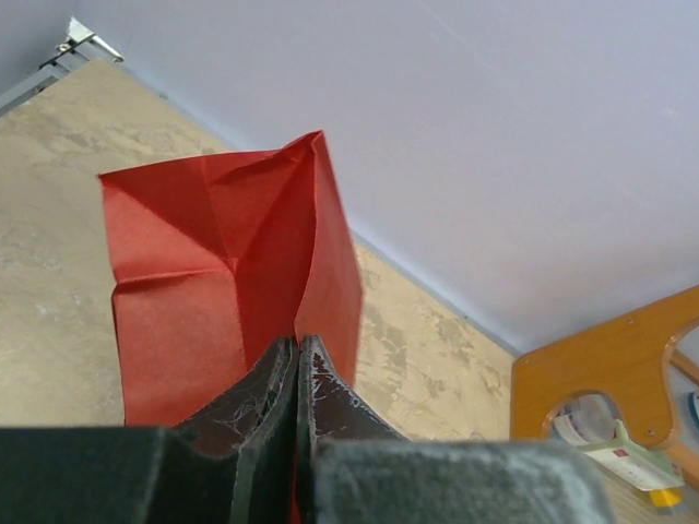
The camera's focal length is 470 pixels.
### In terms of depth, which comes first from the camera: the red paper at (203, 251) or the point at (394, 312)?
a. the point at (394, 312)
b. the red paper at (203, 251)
b

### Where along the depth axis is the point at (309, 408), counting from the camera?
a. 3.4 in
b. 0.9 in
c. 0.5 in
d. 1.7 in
a

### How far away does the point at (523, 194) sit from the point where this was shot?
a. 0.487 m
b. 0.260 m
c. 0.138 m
a

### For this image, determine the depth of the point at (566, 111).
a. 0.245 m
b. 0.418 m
b

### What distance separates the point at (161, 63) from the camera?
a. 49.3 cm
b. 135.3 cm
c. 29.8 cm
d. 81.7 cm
a

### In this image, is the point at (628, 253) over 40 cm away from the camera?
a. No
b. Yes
b

